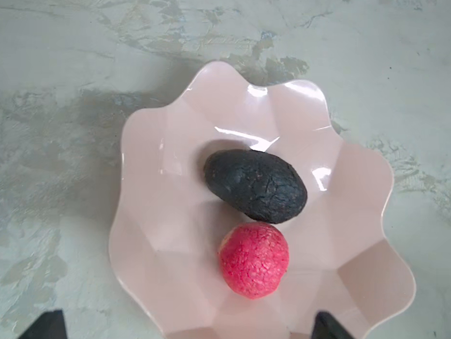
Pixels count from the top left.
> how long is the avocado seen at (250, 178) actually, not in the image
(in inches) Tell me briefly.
At full length, the avocado seen at (250, 178) measures close to 3.5 inches.
